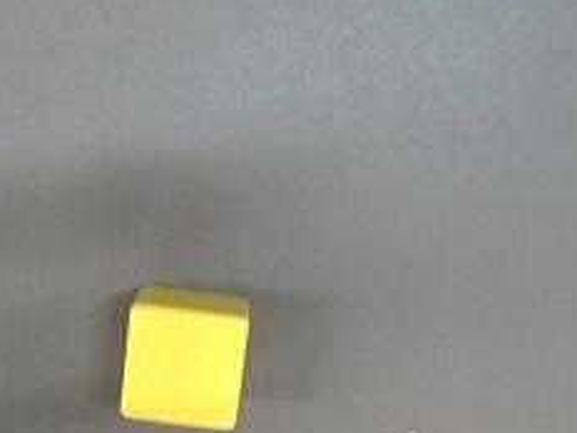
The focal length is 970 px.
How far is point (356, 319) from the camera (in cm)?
44.4
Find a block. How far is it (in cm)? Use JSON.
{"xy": [185, 334], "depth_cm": 39.7}
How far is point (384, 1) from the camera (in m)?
0.412
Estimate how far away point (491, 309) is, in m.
0.444
